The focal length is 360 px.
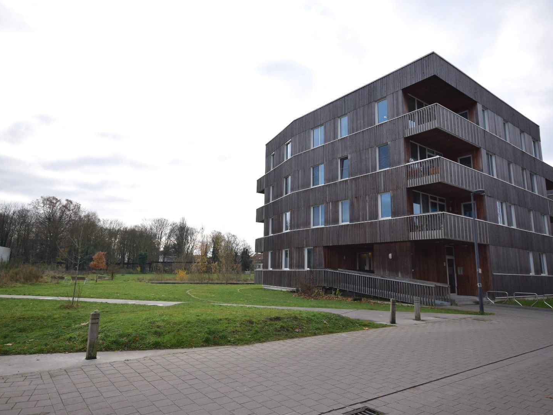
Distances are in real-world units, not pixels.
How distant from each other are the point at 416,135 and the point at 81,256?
175 feet

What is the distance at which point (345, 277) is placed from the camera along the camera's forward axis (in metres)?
23.0

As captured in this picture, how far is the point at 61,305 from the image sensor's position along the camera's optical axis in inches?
508

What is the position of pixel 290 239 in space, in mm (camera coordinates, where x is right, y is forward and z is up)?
(1151, 29849, -2651)

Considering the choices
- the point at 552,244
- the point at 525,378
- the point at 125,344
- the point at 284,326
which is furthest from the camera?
the point at 552,244

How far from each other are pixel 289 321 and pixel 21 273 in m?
24.8

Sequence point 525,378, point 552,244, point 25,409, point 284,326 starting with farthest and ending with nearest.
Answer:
1. point 552,244
2. point 284,326
3. point 525,378
4. point 25,409

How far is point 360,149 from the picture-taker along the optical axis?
82.1 feet

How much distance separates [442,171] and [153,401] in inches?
779

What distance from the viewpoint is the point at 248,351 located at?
7.81m

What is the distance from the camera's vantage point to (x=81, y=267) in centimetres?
6278

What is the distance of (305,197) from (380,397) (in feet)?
78.5

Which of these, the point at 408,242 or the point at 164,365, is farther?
the point at 408,242

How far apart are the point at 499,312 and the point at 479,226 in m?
6.62

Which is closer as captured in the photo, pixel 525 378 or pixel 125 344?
pixel 525 378

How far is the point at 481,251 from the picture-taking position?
77.2 ft

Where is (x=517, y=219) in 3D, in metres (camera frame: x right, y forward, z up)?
(17.84, 27.05, -0.93)

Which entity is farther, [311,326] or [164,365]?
[311,326]

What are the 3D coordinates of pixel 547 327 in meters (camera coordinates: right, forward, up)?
(9.40, 12.69, -4.18)

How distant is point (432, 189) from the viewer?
74.4 feet

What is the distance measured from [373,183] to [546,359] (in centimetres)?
1656

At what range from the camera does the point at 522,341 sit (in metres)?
9.85

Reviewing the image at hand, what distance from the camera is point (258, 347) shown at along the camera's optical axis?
8229 mm
